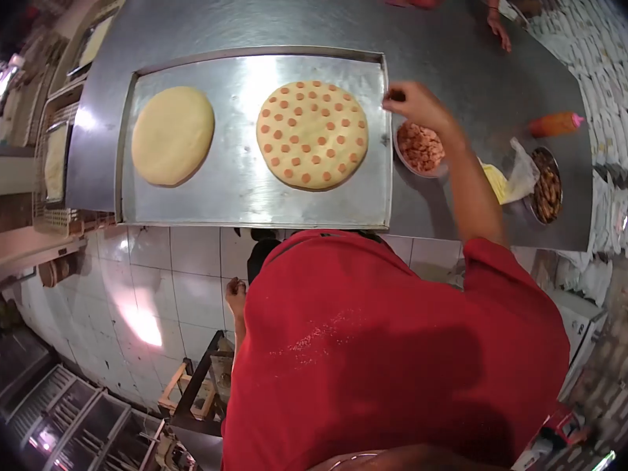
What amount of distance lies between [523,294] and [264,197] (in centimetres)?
51.0

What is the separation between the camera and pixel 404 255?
4.738 feet

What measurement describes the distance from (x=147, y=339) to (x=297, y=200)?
1.962 meters

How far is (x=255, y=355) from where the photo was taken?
24.6 centimetres

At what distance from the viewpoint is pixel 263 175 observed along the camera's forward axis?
53.2cm

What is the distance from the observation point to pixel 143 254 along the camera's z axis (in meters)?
1.392

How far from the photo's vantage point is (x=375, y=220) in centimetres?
54.0

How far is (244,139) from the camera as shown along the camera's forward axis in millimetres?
516

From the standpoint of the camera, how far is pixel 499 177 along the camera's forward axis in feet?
1.701

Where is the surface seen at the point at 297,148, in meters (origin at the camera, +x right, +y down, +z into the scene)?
(-0.035, -0.180, 0.477)

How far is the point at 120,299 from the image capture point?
1.471m

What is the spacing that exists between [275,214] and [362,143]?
0.249m

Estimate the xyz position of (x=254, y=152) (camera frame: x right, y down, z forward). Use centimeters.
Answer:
(-13.7, -19.1, 52.3)

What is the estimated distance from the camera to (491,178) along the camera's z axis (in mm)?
517

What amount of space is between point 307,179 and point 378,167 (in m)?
0.169

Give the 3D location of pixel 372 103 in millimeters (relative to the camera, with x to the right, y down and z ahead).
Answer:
(137, -315, 503)

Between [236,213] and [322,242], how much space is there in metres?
0.253

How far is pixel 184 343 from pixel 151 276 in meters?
0.575
